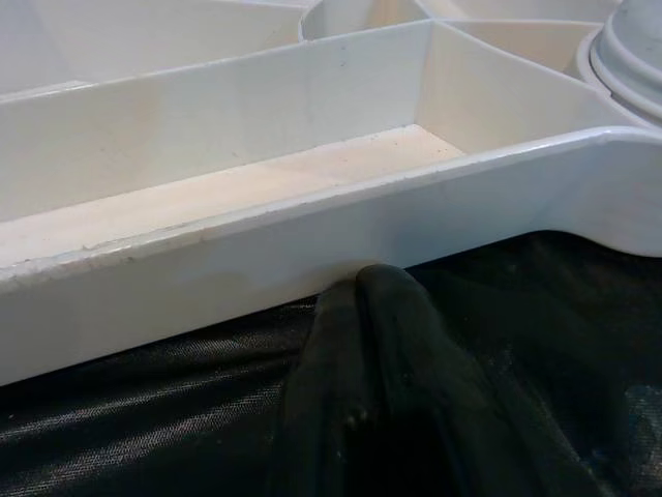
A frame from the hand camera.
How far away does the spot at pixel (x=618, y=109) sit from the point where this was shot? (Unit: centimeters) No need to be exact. 8
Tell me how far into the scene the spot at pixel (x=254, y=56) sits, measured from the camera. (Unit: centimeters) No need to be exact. 12
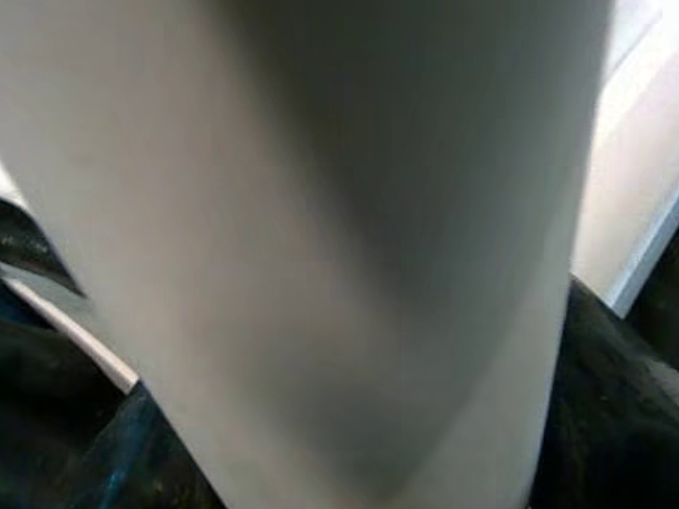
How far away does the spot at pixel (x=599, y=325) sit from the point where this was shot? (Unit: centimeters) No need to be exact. 7
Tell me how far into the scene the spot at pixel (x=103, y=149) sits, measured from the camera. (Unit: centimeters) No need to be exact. 5
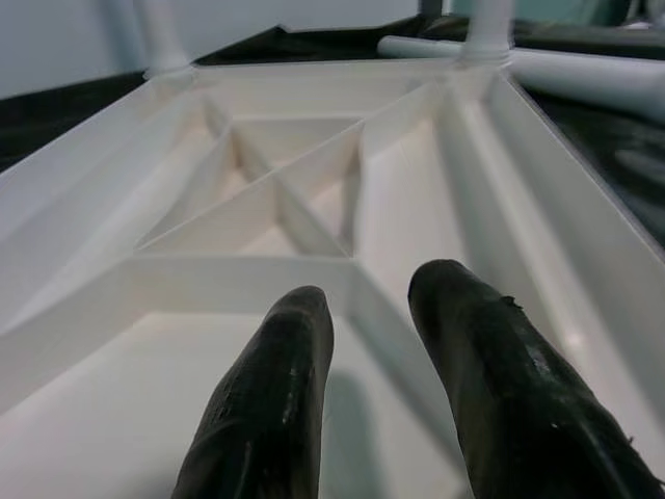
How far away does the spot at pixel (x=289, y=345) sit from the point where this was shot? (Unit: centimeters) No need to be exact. 7
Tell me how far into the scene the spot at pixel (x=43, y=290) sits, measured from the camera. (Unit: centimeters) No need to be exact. 19
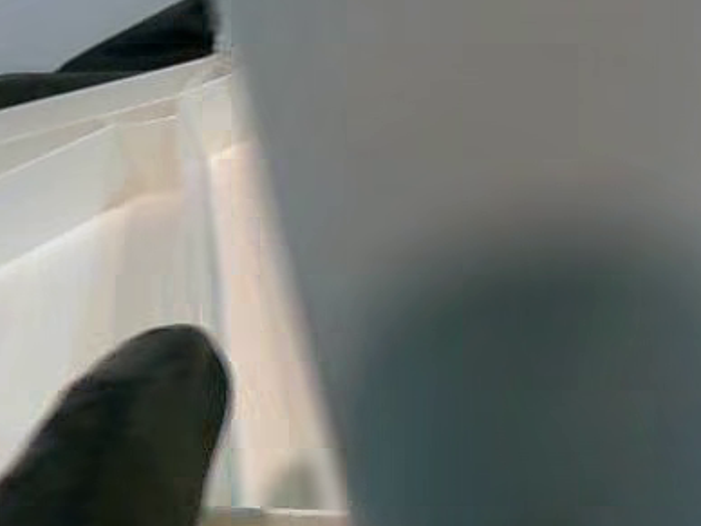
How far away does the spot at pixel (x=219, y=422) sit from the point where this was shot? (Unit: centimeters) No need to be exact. 9
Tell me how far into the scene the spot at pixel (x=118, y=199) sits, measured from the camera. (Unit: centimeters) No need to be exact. 31
